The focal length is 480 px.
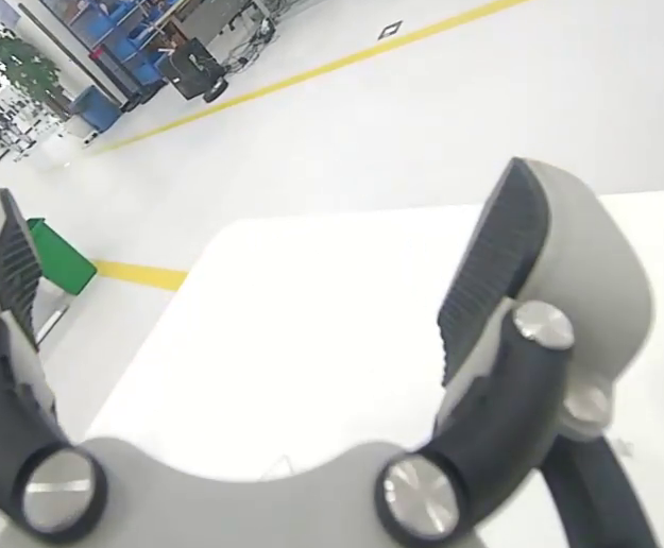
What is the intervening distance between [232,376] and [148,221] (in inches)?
94.22

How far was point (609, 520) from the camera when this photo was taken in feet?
0.271

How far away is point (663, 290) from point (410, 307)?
6.60 inches

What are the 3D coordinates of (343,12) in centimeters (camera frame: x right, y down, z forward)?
(9.4, -177.8, 297.1)

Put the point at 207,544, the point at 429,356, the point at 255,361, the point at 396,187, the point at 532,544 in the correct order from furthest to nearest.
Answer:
the point at 396,187 > the point at 255,361 > the point at 429,356 > the point at 532,544 > the point at 207,544

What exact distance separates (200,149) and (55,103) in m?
2.867

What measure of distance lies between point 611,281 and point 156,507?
0.070 meters

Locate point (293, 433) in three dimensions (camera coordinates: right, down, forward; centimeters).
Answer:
(-3.7, 12.4, 43.0)

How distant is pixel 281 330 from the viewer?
51.2 cm

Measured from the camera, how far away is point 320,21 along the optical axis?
123.24 inches

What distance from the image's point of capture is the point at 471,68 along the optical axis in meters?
1.820

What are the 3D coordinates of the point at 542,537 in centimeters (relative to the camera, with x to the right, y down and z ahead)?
(10.2, 12.8, 31.2)

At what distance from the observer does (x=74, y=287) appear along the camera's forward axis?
2575 mm

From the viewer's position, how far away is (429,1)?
7.648 feet

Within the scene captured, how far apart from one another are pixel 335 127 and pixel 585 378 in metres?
2.169

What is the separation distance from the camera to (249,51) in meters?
3.592

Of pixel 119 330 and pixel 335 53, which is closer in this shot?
pixel 119 330

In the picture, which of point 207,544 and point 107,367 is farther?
point 107,367

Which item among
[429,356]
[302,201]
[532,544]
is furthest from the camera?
[302,201]

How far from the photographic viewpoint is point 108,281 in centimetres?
246.8

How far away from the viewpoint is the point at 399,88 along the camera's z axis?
2.020m

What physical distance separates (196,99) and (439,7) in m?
2.246

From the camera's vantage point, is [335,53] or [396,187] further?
[335,53]
